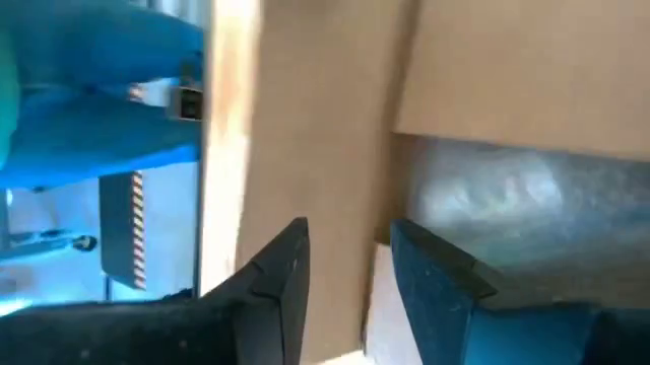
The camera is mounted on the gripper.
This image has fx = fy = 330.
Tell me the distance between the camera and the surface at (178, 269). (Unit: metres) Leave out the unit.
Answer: 1.91
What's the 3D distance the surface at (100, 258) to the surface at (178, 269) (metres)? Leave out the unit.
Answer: 0.64
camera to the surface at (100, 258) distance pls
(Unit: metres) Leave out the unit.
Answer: 2.12
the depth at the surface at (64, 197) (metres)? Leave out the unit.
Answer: 2.39
